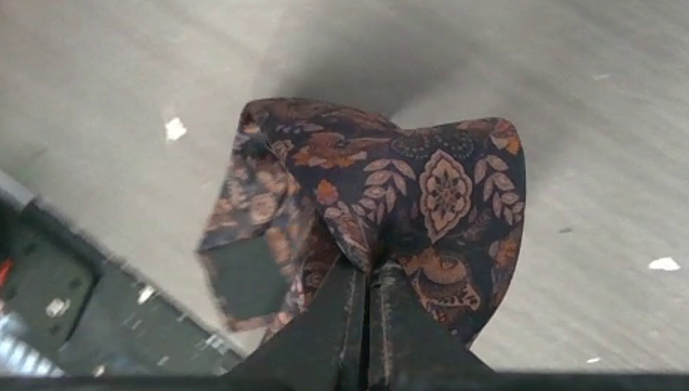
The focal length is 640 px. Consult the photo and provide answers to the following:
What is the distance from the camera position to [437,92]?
328 millimetres

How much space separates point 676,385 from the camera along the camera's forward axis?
3.3 centimetres

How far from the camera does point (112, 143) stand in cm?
40.5

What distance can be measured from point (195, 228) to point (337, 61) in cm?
13.7

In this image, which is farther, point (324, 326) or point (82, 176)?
point (82, 176)

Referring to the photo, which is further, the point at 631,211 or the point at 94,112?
the point at 94,112

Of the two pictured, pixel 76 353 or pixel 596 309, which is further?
pixel 76 353

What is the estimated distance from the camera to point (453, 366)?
82 mm

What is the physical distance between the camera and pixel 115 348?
43.7 centimetres

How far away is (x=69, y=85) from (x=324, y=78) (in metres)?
0.170

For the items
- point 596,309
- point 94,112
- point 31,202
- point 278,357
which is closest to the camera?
point 278,357

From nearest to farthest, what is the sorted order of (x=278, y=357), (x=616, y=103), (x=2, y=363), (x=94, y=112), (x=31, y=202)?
(x=278, y=357) → (x=616, y=103) → (x=94, y=112) → (x=31, y=202) → (x=2, y=363)

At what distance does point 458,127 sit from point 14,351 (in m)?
0.424

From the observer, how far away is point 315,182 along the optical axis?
0.474 ft

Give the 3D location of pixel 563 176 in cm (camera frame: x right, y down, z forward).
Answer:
(11.0, -1.0, 31.6)

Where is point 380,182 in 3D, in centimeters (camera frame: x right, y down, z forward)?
(0.8, -0.3, 13.9)

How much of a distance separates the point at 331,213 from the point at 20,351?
412 millimetres

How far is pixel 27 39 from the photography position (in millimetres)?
409

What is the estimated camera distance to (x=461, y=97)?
0.324 meters

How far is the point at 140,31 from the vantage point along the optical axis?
380 millimetres

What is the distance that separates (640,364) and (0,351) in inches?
16.81

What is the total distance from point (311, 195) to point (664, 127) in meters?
0.221

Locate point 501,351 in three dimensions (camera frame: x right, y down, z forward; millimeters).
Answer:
(86, 85, 347)
